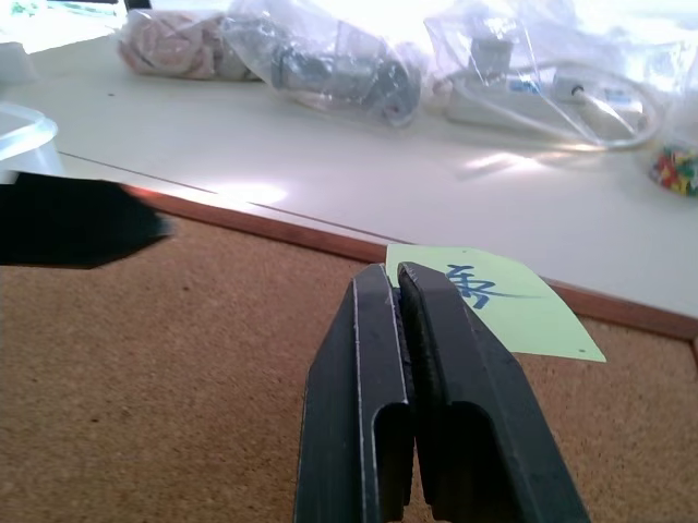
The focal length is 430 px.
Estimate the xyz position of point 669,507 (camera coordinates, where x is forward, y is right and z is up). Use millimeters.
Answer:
(144, 110, -83)

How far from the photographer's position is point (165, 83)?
0.530 meters

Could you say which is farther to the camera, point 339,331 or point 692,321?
point 692,321

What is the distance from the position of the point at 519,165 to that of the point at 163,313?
0.999 ft

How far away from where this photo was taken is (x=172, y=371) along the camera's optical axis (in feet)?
0.612

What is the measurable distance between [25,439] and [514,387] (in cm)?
18.3

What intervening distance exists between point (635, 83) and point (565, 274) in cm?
23.0

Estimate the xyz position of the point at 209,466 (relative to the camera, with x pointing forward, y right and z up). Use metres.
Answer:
(0.154, -0.049, -0.074)

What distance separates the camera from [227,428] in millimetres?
165

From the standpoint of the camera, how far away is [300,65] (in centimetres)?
44.4

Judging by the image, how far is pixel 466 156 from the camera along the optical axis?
0.375 meters

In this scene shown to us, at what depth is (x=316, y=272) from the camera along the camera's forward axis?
9.41 inches

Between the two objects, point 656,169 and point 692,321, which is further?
point 656,169

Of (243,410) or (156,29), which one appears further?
(156,29)

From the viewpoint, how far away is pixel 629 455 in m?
0.157

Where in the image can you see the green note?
(496,300)

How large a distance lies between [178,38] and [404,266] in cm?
54.7

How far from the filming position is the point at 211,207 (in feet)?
0.948
